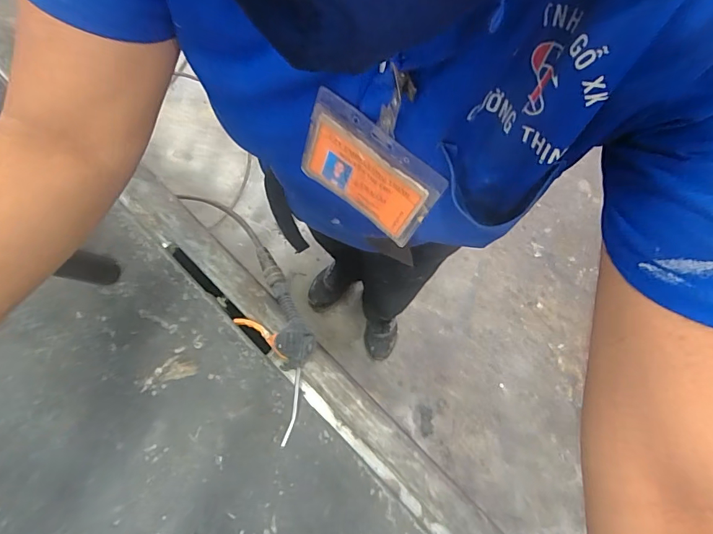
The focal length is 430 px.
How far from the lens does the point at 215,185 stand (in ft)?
4.634

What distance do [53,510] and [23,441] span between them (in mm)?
99

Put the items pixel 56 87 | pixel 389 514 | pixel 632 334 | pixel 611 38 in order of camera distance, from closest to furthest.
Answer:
pixel 611 38 → pixel 632 334 → pixel 56 87 → pixel 389 514

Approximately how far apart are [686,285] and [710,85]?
72 mm

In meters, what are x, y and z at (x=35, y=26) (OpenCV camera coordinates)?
(-0.180, -0.135, 0.235)

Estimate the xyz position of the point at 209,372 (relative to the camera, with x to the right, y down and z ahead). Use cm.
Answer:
(-20.4, 14.5, 59.3)

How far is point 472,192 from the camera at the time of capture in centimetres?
27.3

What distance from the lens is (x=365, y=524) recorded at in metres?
0.562

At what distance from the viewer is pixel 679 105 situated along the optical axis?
0.151 meters

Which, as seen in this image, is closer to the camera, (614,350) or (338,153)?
(614,350)

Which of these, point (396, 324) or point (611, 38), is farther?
point (396, 324)

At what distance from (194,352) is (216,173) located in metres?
0.957

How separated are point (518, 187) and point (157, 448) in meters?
0.565

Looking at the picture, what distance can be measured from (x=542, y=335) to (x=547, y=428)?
0.903 feet

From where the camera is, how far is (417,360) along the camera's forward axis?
51.56 inches

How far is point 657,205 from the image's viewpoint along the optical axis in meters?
0.169

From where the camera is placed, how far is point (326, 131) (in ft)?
0.943

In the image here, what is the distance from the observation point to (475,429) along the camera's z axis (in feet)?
4.175

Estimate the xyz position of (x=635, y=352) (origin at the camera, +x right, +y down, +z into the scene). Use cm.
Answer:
(12.0, 3.6, 18.4)

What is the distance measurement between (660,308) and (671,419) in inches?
1.75

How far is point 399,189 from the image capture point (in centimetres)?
28.6

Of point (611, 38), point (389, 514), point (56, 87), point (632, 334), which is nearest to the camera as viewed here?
point (611, 38)

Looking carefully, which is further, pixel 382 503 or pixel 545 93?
pixel 382 503
